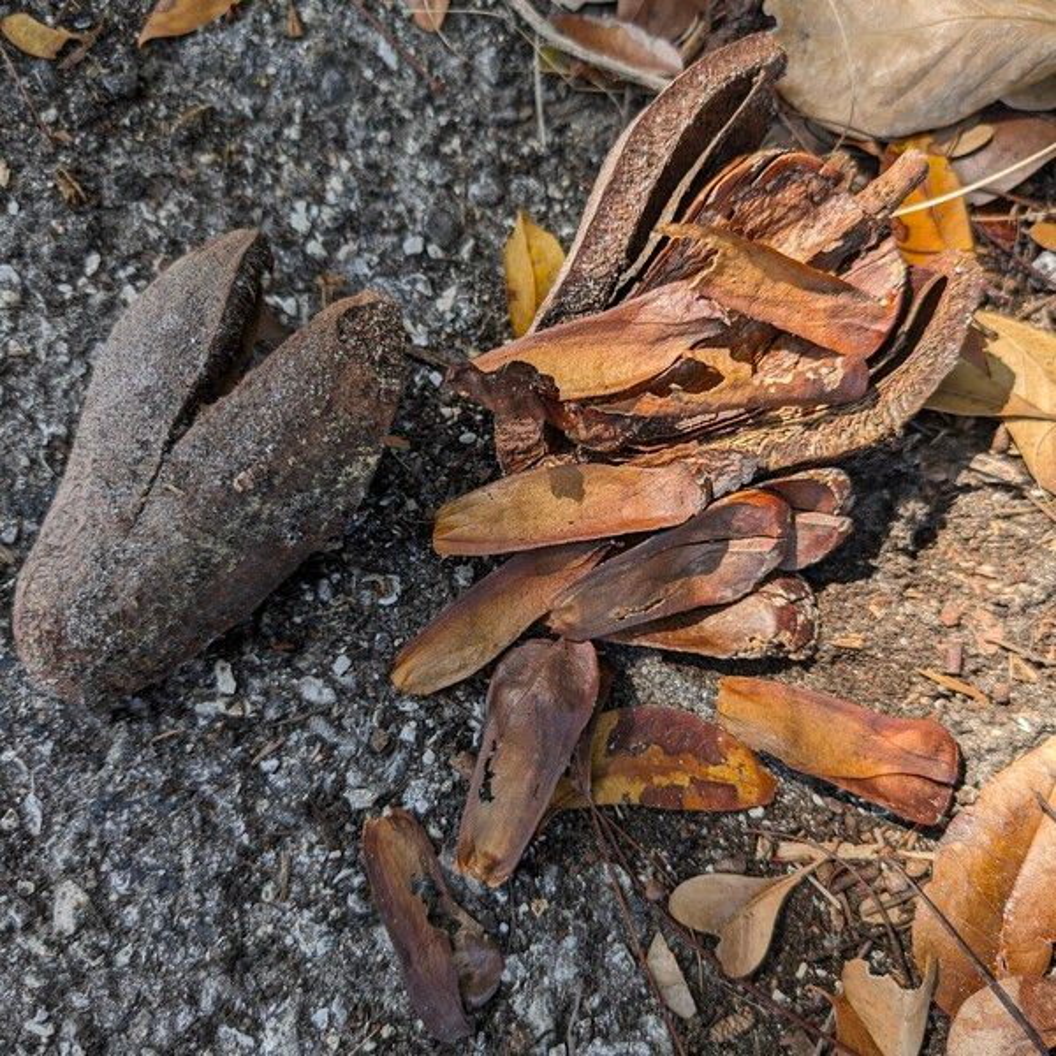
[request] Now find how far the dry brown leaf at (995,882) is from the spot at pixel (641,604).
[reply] 8.2 centimeters
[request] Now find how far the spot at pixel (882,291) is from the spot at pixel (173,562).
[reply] 13.4 centimeters
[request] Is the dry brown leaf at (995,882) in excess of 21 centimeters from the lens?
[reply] yep
